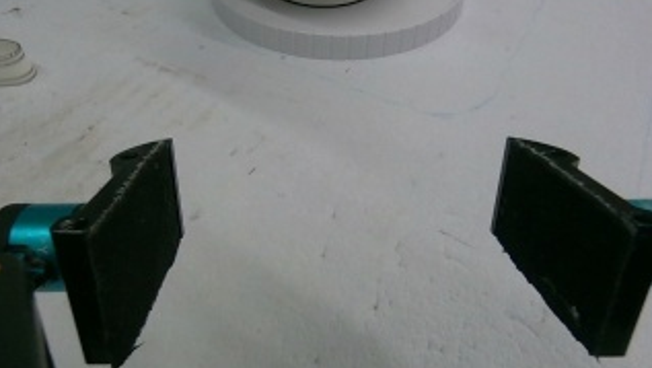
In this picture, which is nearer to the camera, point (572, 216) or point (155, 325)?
point (572, 216)

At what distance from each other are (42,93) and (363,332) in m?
0.204

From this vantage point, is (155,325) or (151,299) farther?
(155,325)

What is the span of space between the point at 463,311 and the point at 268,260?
71 mm

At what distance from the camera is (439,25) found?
26.8 centimetres

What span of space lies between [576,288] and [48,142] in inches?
8.51

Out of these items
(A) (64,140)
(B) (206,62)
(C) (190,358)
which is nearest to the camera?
(C) (190,358)

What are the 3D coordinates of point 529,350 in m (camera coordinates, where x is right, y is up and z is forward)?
(0.065, -0.054, 0.146)

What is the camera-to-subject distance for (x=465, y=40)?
0.269 meters

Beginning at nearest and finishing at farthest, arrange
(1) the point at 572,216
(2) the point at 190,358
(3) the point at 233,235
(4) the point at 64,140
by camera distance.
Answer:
(1) the point at 572,216, (2) the point at 190,358, (3) the point at 233,235, (4) the point at 64,140

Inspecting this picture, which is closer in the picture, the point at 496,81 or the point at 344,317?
the point at 344,317

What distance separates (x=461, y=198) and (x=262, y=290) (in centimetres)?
9.0

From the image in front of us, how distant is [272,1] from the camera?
0.268 m

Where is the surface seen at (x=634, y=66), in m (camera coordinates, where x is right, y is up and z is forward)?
(0.169, 0.064, 0.254)

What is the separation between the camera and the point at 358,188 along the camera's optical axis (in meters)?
0.190

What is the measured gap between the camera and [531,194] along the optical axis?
3.89 inches

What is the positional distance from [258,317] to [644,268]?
11.0 centimetres

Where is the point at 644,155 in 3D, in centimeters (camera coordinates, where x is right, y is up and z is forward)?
(14.2, 1.3, 20.7)

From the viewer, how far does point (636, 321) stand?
3.12 inches

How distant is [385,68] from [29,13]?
23.4 cm

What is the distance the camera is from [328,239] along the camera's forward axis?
172mm

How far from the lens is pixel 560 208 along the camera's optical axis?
0.090 metres

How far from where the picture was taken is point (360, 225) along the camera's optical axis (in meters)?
0.177
